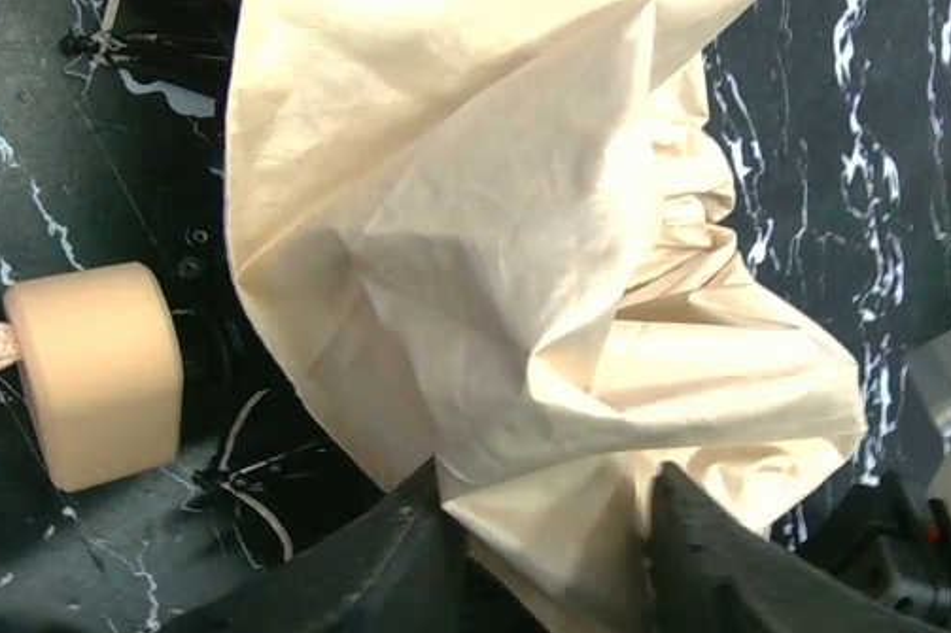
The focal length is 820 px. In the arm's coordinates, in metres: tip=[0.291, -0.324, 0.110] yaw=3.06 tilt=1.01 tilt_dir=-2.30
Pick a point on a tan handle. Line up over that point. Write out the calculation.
Tan handle: pixel (95, 371)
Going straight down, the gripper lands at: (314, 400)
Gap right in the picture ≈ -0.061 m
Gap up in the picture ≈ 0.018 m
Picture right, in the arm's axes = (cos(yaw), sin(yaw)) = (cos(3.06), sin(3.06)) = (-0.997, 0.082)
Picture up, in the arm's axes = (-sin(yaw), cos(yaw)) = (-0.082, -0.997)
Move = gap right · picture right + gap up · picture up = -0.061 · (-0.997, 0.082) + 0.018 · (-0.082, -0.997) = (0.059, -0.023) m
Target = tip + move = (0.291, -0.324) + (0.059, -0.023) = (0.350, -0.347) m
Length of the move = √(0.059² + (-0.023)²) = 0.063 m
Lined up to begin with (within 0.02 m)? 0.063 ≥ 0.02, so no
